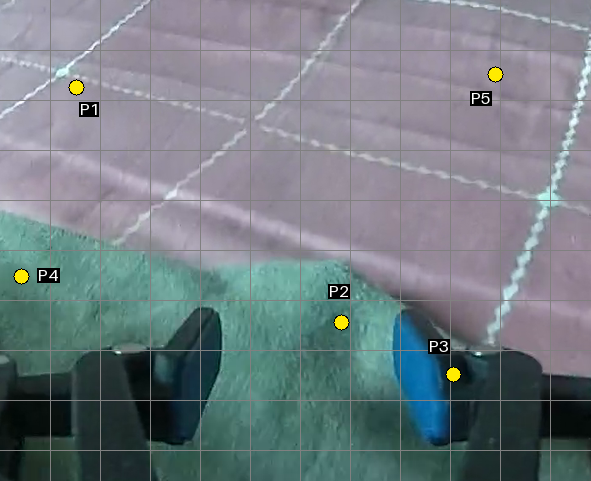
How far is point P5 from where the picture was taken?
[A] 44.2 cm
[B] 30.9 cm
[B] 30.9 cm
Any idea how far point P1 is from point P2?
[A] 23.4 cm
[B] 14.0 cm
[A] 23.4 cm
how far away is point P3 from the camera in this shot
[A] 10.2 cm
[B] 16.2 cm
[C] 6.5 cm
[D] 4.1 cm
[A] 10.2 cm
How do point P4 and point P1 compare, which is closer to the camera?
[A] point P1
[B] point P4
[B] point P4
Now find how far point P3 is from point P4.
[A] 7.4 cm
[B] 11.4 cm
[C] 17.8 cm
[C] 17.8 cm
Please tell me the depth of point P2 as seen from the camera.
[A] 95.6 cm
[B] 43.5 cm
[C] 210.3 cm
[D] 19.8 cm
[D] 19.8 cm
